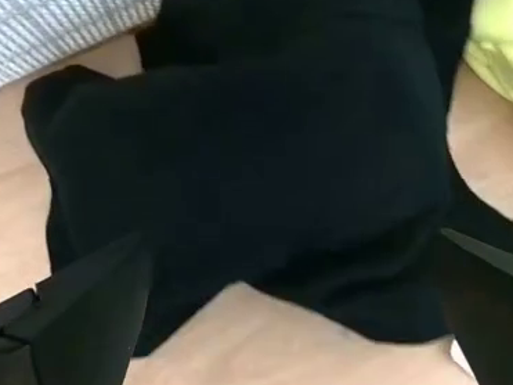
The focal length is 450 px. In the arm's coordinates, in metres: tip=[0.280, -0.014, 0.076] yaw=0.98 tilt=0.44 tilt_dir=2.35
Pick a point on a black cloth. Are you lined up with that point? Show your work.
Black cloth: pixel (270, 150)
Going straight down, the gripper lands at: (263, 232)
Gap right in the picture ~ 0.003 m
Gap up in the picture ~ 0.028 m
Picture right, in the arm's axes = (cos(yaw), sin(yaw)) = (cos(0.98), sin(0.98)) = (0.557, 0.830)
Picture up, in the arm's axes = (-sin(yaw), cos(yaw)) = (-0.830, 0.557)
Move = gap right * picture right + gap up * picture up = 0.003 * (0.557, 0.830) + 0.028 * (-0.830, 0.557) = (-0.022, 0.018) m
Target = tip + move = (0.280, -0.014) + (-0.022, 0.018) = (0.258, 0.004) m
Distance to move = sqrt((-0.022)**2 + 0.018**2) = 0.028 m
Lined up (within 0.02 m)? 0.028 >= 0.02, so no
